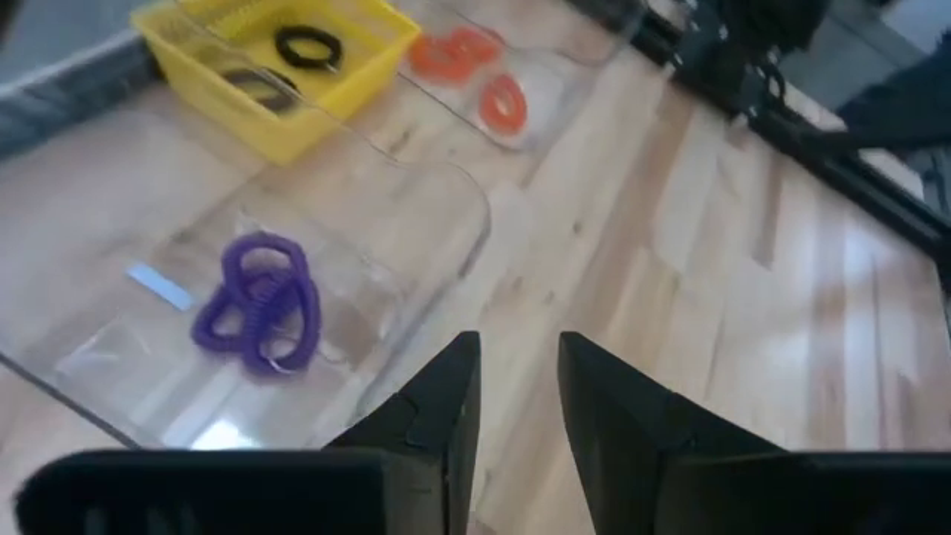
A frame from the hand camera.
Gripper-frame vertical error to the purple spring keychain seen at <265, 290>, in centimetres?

down 4.6

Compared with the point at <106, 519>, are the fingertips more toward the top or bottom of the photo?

Top.

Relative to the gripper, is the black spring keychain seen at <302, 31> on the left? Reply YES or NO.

YES.

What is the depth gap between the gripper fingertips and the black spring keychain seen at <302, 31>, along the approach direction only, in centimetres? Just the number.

33.8

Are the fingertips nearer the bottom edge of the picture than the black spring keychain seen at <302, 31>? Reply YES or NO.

YES.

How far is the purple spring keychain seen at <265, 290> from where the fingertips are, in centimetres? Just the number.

20.6

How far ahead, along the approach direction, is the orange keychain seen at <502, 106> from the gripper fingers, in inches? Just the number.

14.7

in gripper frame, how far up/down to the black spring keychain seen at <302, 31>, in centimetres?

up 10.7

